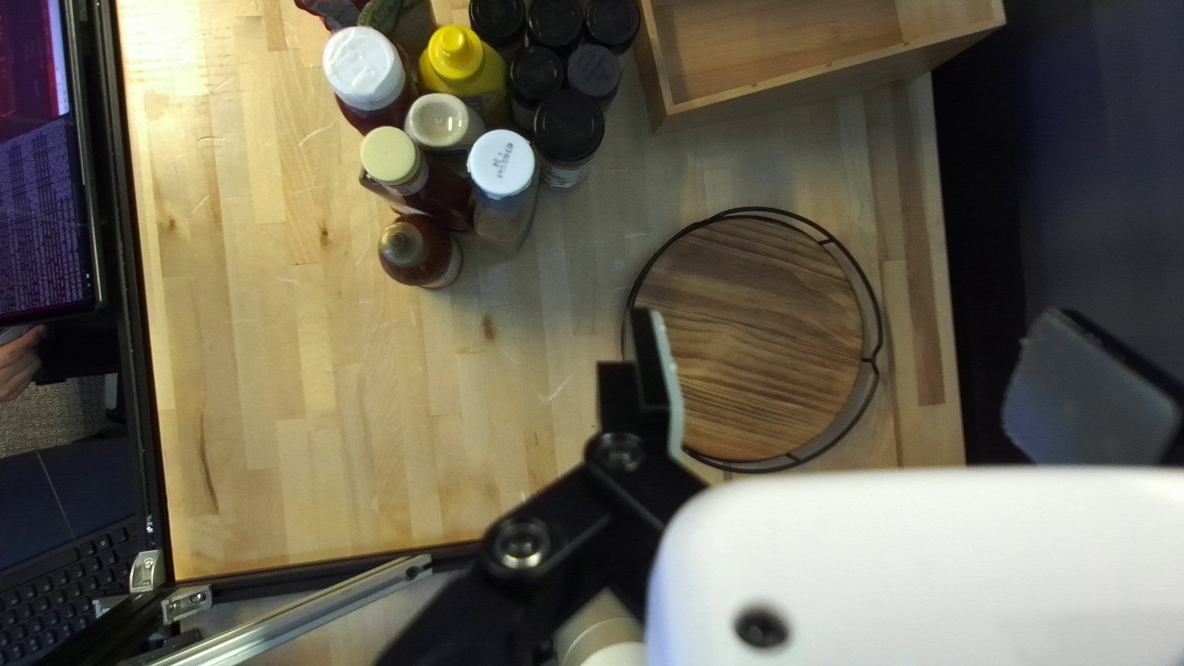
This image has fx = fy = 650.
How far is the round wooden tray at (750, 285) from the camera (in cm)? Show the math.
Actual span ≈ 24.8 cm
Edges: (719, 216), (812, 457)
Apparent span = √((812 - 719)² + (457 - 216)²) = 258 px
Depth = focal length · actual span / apparent span = 650 · 24.8 / 258 = 62.5 cm
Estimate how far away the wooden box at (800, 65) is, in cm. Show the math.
Actual span ≈ 27.2 cm
Edges: (639, 65), (935, 65)
Apparent span = 935 - 639 = 296 px
Depth = focal length · actual span / apparent span = 650 · 27.2 / 296 = 59.7 cm
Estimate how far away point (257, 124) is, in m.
0.597
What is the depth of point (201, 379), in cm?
59.4
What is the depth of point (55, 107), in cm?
57.6
